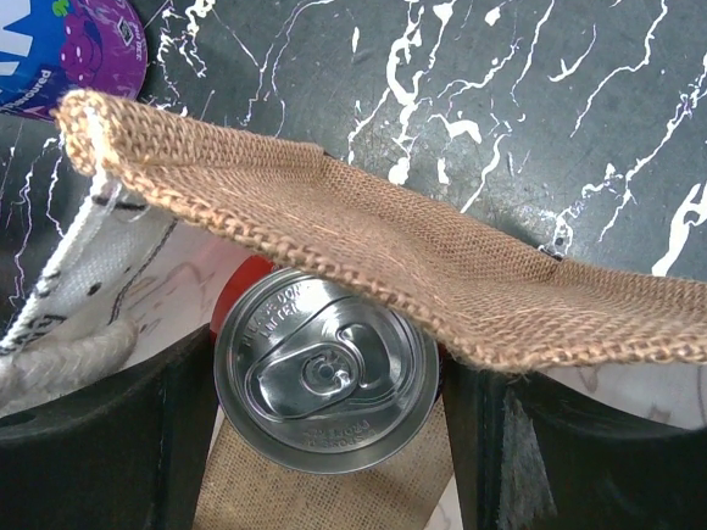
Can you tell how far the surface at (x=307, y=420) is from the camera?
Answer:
11.5 cm
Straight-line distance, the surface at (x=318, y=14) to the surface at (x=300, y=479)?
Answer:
22.1 cm
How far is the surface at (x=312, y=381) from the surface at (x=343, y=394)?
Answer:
0.8 cm
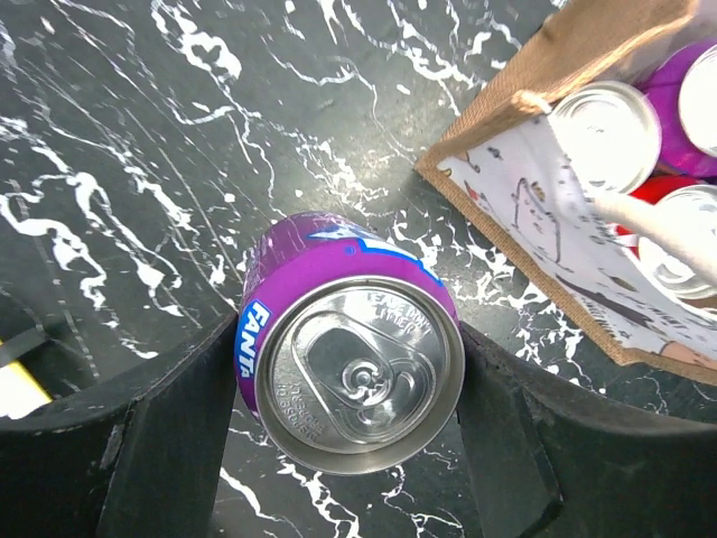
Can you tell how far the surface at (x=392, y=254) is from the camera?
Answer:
12.2 cm
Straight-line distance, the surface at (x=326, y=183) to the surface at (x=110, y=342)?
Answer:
19.5 cm
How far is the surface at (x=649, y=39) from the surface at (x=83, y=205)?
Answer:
33.4 cm
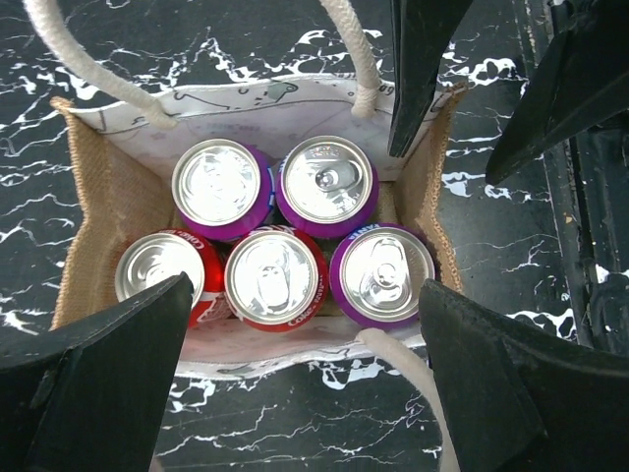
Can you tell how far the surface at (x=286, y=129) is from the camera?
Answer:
24.1 cm
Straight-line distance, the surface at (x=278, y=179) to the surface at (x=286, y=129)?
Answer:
3.2 cm
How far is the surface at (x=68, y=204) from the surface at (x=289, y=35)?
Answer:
26.2 cm
